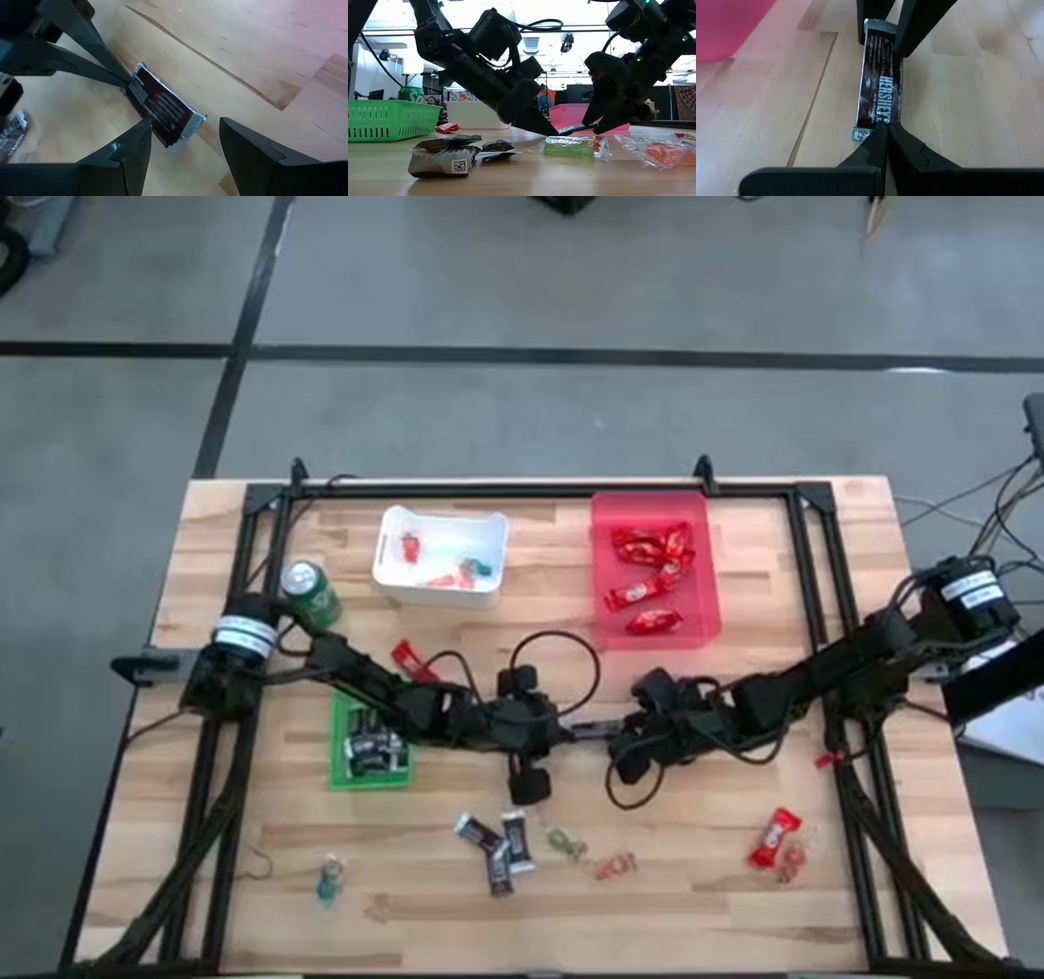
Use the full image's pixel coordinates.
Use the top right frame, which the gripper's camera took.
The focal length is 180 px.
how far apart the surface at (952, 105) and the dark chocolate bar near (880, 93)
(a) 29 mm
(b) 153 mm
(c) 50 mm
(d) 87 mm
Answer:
c
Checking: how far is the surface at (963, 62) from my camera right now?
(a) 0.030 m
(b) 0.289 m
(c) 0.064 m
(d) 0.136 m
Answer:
d
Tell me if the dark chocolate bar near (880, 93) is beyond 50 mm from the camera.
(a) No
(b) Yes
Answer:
b
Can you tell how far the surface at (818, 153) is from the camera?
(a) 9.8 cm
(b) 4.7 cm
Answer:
a
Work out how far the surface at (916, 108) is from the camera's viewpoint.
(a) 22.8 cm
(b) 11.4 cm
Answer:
b
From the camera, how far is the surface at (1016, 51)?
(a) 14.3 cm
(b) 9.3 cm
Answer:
a
